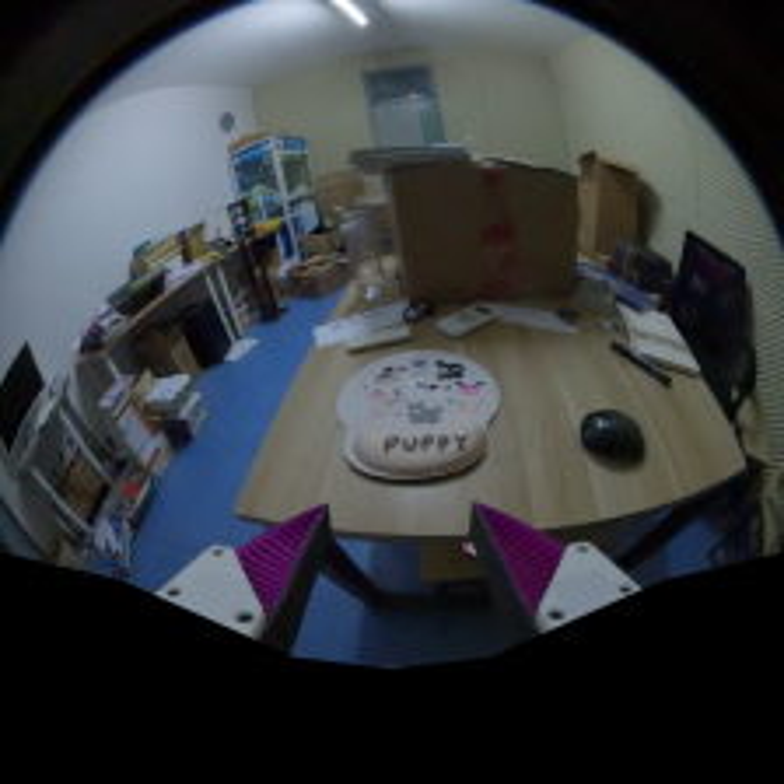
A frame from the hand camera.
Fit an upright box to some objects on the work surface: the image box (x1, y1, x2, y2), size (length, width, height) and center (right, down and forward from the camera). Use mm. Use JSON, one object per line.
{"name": "black computer mouse", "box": [581, 410, 644, 462], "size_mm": [99, 48, 36], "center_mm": [282, 55, 305]}

